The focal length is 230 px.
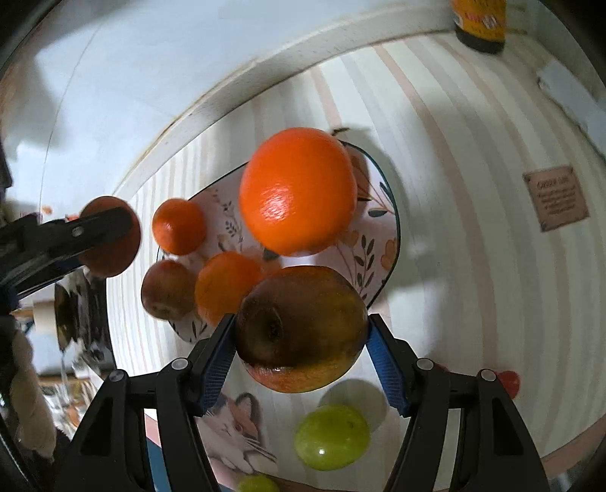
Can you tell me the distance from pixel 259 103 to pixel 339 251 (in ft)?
0.701

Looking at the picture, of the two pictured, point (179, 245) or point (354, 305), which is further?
point (179, 245)

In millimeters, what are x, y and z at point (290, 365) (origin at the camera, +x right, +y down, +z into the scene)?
(-4, 44, 87)

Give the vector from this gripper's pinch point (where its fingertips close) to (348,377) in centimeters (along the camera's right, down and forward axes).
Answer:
(3.6, 5.9, 3.7)

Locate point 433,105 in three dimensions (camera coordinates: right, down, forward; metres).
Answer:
(0.116, -0.134, 0.150)

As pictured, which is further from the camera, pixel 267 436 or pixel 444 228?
pixel 267 436

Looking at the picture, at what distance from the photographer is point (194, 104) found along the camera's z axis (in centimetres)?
24.3

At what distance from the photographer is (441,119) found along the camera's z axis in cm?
14.7

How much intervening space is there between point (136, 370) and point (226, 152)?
0.441m

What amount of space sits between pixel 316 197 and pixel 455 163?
12.1 centimetres

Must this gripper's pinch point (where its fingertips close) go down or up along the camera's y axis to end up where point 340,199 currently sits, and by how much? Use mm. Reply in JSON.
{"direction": "up", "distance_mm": 68}

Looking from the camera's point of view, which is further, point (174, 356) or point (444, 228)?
point (174, 356)

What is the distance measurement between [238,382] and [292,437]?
82 millimetres

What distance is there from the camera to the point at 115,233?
0.342 feet

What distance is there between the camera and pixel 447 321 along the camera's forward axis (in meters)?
0.138

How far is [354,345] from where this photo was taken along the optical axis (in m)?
0.094

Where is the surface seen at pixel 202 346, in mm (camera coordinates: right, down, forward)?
(-40, 36, 85)

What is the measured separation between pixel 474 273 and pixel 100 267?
25.2 cm

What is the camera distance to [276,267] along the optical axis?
0.647 ft

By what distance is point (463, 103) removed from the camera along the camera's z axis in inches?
5.34

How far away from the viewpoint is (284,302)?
91 millimetres

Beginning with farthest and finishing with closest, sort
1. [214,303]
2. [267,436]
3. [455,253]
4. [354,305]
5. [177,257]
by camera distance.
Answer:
[177,257], [267,436], [214,303], [455,253], [354,305]

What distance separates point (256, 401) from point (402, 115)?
0.305 meters

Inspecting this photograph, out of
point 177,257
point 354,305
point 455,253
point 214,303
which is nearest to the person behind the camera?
point 354,305

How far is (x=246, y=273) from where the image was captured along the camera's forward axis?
0.170 metres

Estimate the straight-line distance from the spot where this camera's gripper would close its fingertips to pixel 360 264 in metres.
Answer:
0.060

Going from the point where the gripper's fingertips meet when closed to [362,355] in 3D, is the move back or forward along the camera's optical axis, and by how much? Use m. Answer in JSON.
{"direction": "forward", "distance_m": 0.035}
